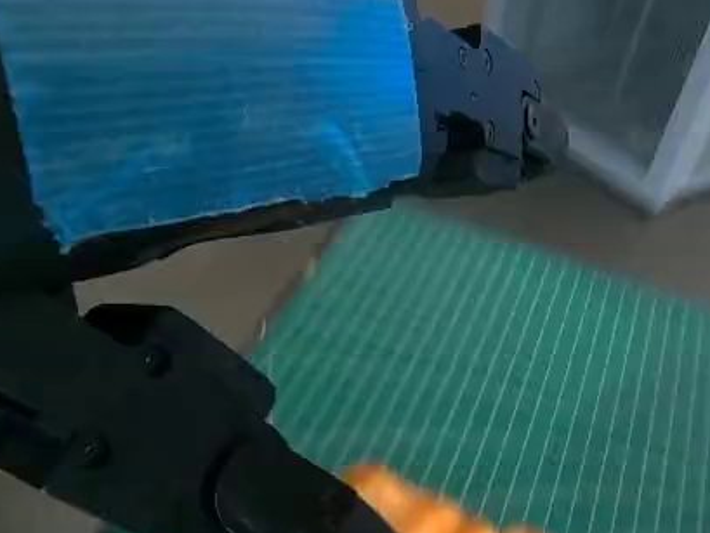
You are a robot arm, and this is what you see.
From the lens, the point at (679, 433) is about 33 cm away.
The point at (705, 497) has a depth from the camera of 30 cm.
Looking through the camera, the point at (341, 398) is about 34 cm away.
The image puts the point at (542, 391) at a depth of 34 cm.
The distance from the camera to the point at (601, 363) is 36 cm.
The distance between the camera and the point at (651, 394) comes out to 34 cm.
